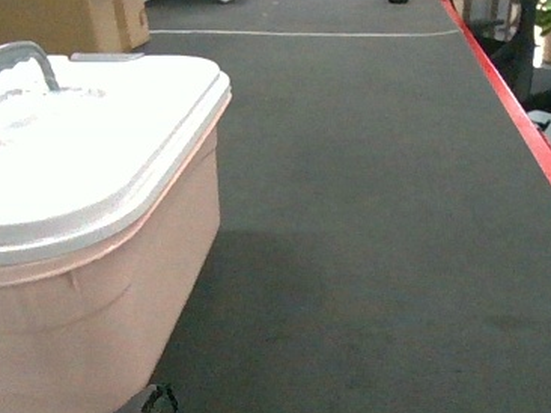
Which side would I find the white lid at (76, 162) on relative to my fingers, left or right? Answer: left
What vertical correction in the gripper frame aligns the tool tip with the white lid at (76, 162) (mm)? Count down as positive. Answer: 45
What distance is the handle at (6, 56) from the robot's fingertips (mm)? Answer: 412
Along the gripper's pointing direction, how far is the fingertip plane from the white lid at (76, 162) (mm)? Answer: 234
